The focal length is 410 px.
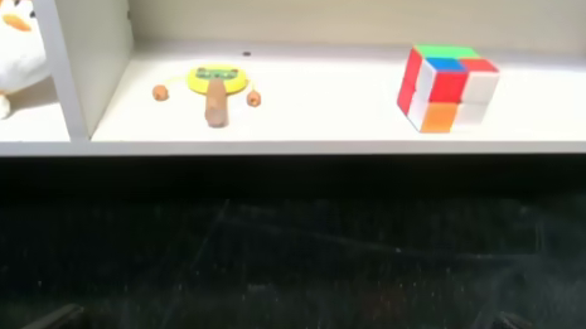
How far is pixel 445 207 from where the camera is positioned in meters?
0.38

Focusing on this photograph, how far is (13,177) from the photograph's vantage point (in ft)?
1.23

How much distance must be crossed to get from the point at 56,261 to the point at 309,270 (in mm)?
188

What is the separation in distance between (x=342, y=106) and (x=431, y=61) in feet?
0.24

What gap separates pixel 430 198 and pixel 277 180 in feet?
0.48

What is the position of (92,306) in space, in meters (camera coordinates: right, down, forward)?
(-0.134, 0.095, 0.267)

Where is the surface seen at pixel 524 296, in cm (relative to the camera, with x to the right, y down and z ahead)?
(16.7, 9.6, 29.2)

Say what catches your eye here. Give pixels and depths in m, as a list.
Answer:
- white shelf (328, 119): 0.319 m
- multicoloured puzzle cube (446, 85): 0.294 m
- small yellow-green drum rattle (217, 88): 0.331 m

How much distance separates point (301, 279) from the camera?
11.76 inches

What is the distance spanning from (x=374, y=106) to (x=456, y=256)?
0.14 metres

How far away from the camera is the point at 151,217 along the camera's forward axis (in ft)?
1.13

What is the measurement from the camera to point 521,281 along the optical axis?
1.006 feet

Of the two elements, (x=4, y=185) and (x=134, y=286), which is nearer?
(x=134, y=286)

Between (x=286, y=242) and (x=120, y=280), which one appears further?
(x=286, y=242)

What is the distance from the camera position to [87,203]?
1.153 feet

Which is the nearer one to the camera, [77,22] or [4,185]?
[77,22]

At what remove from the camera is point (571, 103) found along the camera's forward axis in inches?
14.89

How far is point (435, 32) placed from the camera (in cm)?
45.6
